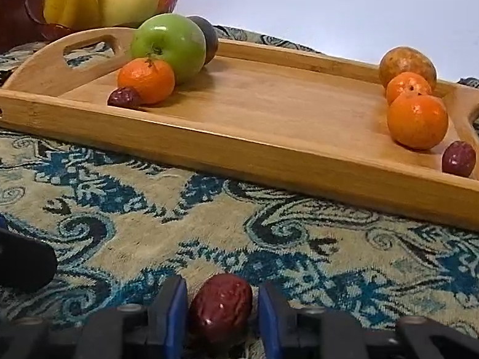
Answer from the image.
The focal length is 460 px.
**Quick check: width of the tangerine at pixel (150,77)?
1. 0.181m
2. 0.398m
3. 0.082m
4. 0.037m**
4. 0.037m

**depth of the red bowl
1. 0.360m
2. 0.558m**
2. 0.558m

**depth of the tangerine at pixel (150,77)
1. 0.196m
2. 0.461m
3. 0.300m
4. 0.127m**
3. 0.300m

